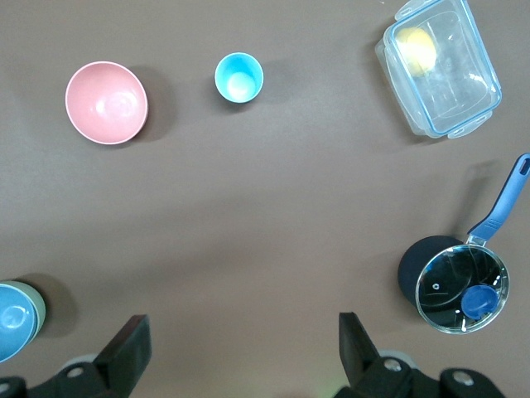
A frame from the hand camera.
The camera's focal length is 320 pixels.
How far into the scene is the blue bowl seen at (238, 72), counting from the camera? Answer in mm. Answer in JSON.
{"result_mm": 557}
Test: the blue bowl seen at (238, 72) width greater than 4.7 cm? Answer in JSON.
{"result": true}
